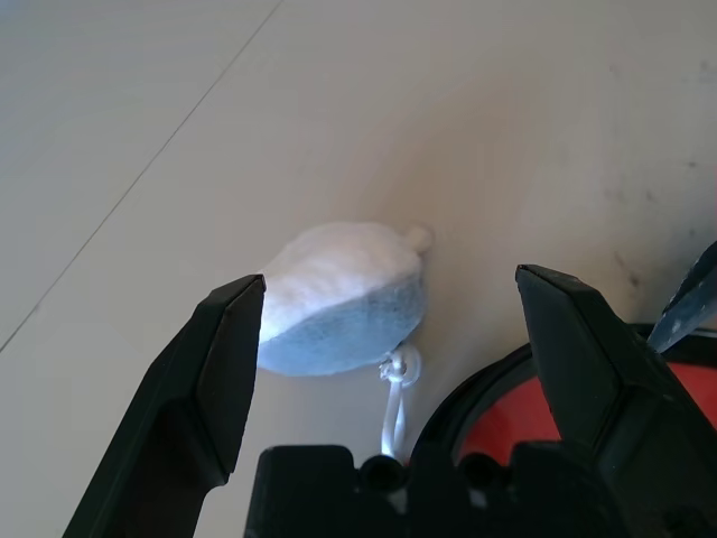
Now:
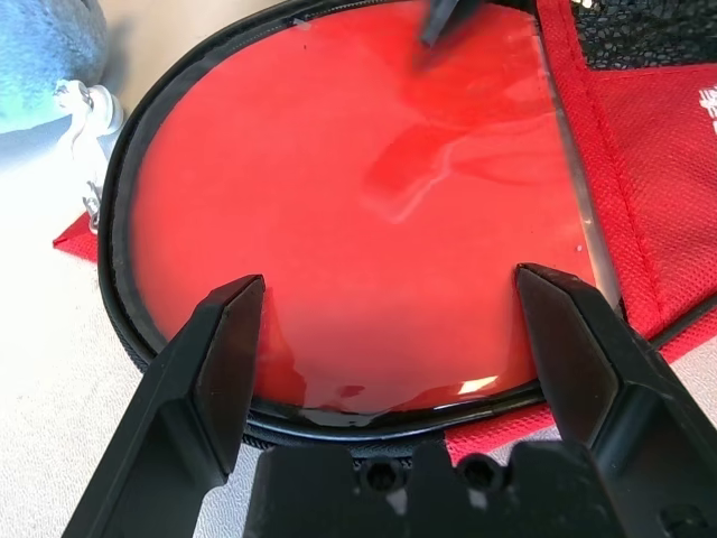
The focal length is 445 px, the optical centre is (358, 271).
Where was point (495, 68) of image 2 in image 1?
out of view
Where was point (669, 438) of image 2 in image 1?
on the gripper
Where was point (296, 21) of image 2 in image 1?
hidden
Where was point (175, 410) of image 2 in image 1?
on the gripper
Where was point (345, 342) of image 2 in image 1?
out of view
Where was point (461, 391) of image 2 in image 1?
out of view
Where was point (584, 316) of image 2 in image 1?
on the gripper
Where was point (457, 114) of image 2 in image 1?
out of view
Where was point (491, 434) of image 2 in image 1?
out of view
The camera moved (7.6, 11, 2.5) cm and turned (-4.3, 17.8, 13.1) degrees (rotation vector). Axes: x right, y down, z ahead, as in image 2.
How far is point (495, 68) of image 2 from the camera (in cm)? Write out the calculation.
Same point in image 1: out of view, so can't triangulate
Estimated depth ≈ 15.6 cm
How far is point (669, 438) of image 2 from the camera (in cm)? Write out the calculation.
Same point in image 1: it moves with the camera, so can't triangulate
Estimated depth ≈ 6.6 cm
